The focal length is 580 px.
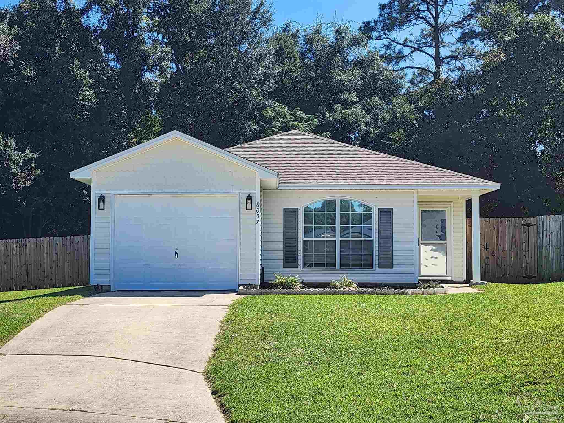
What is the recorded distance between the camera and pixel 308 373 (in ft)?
22.9

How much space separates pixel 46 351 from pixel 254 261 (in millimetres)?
5992

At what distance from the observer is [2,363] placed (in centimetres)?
773

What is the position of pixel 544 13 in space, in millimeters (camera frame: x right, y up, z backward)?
(11938, 9031, -26625)

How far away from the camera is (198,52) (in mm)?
27688

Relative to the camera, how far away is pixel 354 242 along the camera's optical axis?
14.7m

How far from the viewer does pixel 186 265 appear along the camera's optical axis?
44.7ft

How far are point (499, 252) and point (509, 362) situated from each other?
1201cm

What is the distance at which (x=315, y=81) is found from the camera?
1163 inches

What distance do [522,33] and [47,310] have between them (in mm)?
20408

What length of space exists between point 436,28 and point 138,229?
80.0 ft

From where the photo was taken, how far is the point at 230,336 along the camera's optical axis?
8750mm

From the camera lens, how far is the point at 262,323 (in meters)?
9.32

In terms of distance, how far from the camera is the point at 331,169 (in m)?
15.6

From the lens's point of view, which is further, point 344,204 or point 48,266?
point 48,266

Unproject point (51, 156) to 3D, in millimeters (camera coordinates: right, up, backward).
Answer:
(-8894, 2127, -22531)

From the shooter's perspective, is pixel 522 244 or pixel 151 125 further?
pixel 151 125

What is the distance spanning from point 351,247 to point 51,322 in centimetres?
755

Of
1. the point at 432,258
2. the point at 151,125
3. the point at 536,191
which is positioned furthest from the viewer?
the point at 151,125

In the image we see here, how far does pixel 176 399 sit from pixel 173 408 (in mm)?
254

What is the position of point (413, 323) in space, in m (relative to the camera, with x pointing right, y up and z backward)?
(2.01, -1.72, -8.95)

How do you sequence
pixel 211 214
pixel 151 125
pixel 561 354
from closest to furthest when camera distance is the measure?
pixel 561 354 → pixel 211 214 → pixel 151 125

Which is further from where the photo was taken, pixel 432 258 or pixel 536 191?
pixel 536 191
